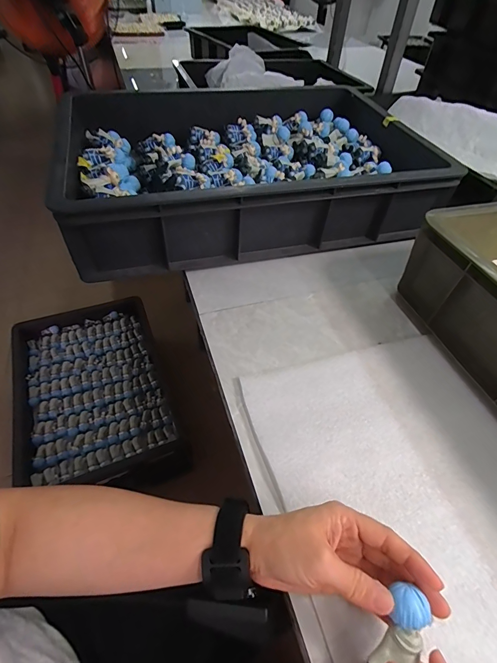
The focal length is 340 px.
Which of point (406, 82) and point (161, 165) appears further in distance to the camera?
point (406, 82)

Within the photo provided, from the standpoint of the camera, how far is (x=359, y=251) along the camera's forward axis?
574 millimetres

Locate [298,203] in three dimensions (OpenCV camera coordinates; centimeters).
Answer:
(6.9, -17.7, 47.1)

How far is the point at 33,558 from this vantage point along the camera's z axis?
0.251 meters

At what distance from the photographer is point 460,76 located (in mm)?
925

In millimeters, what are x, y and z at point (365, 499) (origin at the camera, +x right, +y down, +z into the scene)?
(108, 156, 315)

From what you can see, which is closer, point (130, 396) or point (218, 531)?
point (218, 531)

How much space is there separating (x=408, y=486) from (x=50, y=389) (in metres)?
0.989

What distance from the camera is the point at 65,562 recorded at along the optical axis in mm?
255

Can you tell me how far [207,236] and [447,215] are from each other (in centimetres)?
30.9

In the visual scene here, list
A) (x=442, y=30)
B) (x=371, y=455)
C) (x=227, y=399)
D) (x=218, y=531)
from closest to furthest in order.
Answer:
(x=218, y=531) → (x=371, y=455) → (x=227, y=399) → (x=442, y=30)

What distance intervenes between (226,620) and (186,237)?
41.2cm

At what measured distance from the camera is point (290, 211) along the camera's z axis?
479mm

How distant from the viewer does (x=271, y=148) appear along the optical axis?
0.644 m

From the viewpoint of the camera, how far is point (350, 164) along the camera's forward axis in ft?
2.073

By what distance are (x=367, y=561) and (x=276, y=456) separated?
0.109 m

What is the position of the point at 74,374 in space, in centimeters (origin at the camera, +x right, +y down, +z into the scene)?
(-52.7, 13.1, 102.8)

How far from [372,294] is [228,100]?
21.34 inches

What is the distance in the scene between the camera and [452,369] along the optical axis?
416 mm

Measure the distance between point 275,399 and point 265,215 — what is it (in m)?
0.255

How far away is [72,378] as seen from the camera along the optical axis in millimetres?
1019

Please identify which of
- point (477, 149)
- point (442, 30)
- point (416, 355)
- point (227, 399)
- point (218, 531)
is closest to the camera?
point (218, 531)

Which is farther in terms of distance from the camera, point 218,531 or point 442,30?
point 442,30
